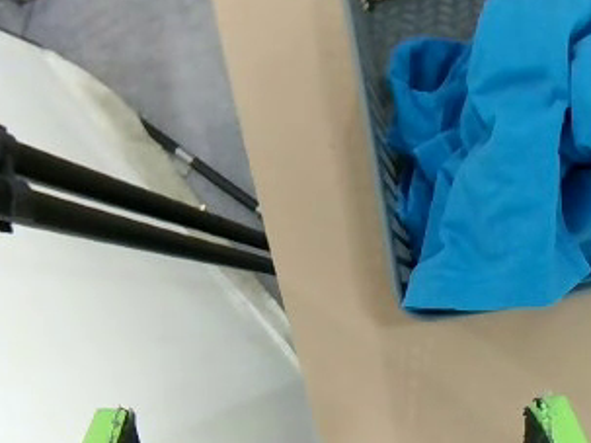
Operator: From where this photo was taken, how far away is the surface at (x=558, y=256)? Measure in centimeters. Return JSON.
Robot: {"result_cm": 37.3}
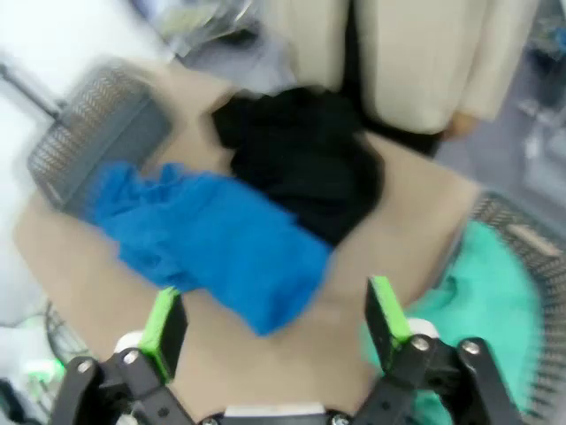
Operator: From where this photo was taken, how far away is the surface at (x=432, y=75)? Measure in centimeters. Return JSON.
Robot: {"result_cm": 50.0}
